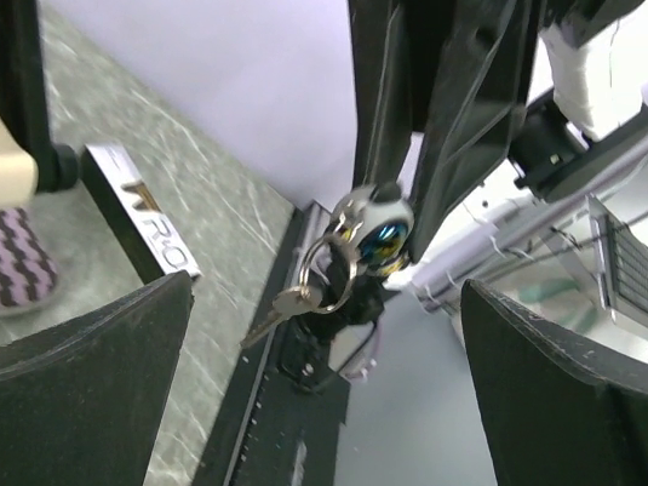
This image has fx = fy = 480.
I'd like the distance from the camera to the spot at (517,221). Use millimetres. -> 829 millimetres
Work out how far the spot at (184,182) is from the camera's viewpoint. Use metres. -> 0.669 metres
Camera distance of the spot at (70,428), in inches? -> 3.5 inches
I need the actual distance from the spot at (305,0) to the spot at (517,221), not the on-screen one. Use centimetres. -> 50.9 centimetres
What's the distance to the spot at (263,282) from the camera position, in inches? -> 25.9 inches
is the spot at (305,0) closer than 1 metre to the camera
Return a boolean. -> true
